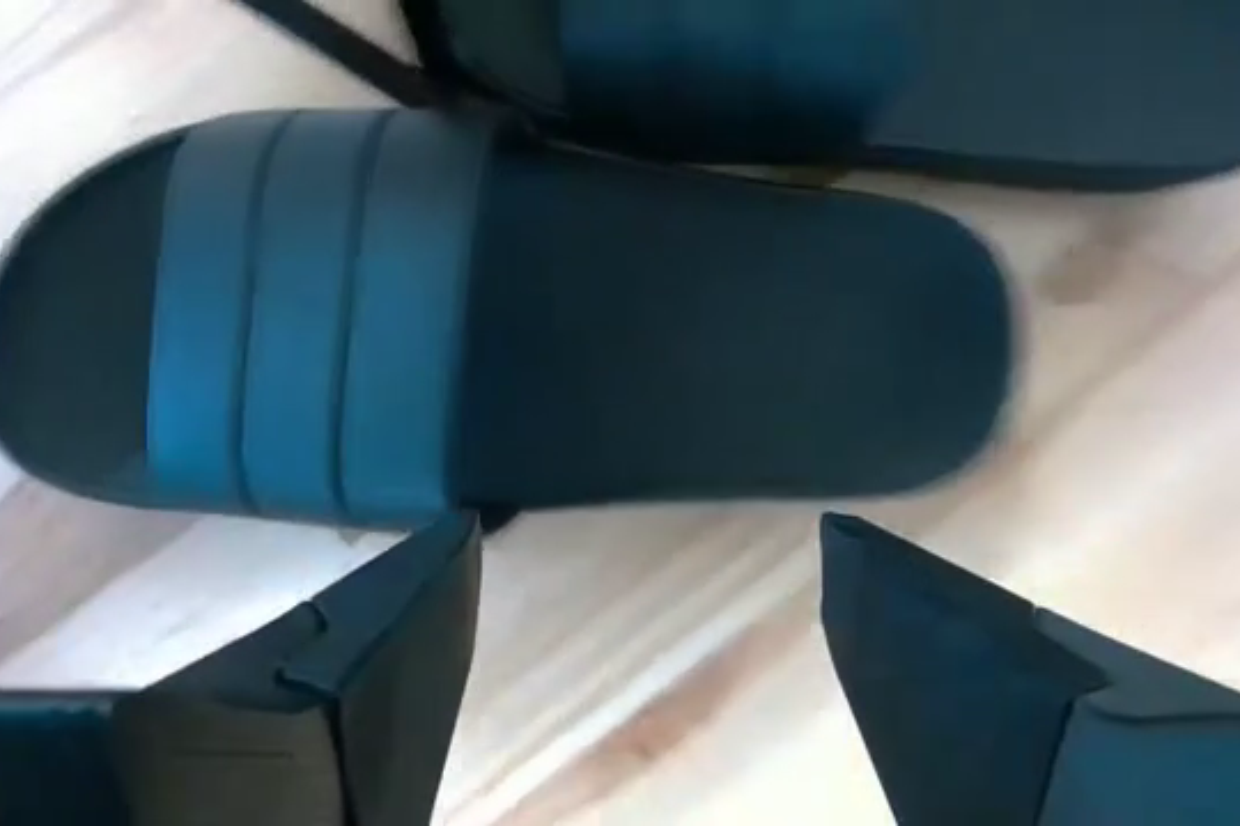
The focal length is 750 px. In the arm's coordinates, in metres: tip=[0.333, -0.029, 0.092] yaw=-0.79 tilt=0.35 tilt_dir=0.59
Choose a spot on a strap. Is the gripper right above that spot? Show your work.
Strap: at (735, 81)
Where the gripper would land: (623, 501)
Offset right in the image ≈ 0.028 m
Offset up in the image ≈ 0.099 m
Image right, in the arm's axes = (cos(yaw), sin(yaw)) = (cos(-0.79), sin(-0.79)) = (0.704, -0.710)
Image up, in the arm's axes = (-sin(yaw), cos(yaw)) = (0.710, 0.704)
Move = offset right × image right + offset up × image up = 0.028 × (0.704, -0.710) + 0.099 × (0.710, 0.704) = (0.090, 0.050) m
Goal = tip + move = (0.333, -0.029) + (0.090, 0.050) = (0.423, 0.021) m
Distance to move = √(0.090² + 0.050²) = 0.103 m
Lined up (within 0.02 m)? 0.103 ≥ 0.02, so no
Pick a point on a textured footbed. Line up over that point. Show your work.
Textured footbed: at (735, 333)
Where the gripper would land: (623, 501)
Offset right in the image ≈ 0.028 m
Offset up in the image ≈ 0.040 m
Image right, in the arm's axes = (cos(yaw), sin(yaw)) = (cos(-0.79), sin(-0.79)) = (0.704, -0.710)
Image up, in the arm's axes = (-sin(yaw), cos(yaw)) = (0.710, 0.704)
Move = offset right × image right + offset up × image up = 0.028 × (0.704, -0.710) + 0.040 × (0.710, 0.704) = (0.048, 0.008) m
Goal = tip + move = (0.333, -0.029) + (0.048, 0.008) = (0.381, -0.021) m
Distance to move = √(0.048² + 0.008²) = 0.049 m
Lined up to begin with (within 0.02 m)? 0.049 ≥ 0.02, so no
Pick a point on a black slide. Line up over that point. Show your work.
Black slide: at (393, 317)
Where the gripper would land: (623, 501)
Offset right in the image ≈ -0.048 m
Offset up in the image ≈ 0.040 m
Image right, in the arm's axes = (cos(yaw), sin(yaw)) = (cos(-0.79), sin(-0.79)) = (0.704, -0.710)
Image up, in the arm's axes = (-sin(yaw), cos(yaw)) = (0.710, 0.704)
Move = offset right × image right + offset up × image up = -0.048 × (0.704, -0.710) + 0.040 × (0.710, 0.704) = (-0.005, 0.062) m
Goal = tip + move = (0.333, -0.029) + (-0.005, 0.062) = (0.328, 0.033) m
Distance to move = √((-0.005)² + 0.062²) = 0.062 m
Lined up to begin with (within 0.02 m)? 0.062 ≥ 0.02, so no
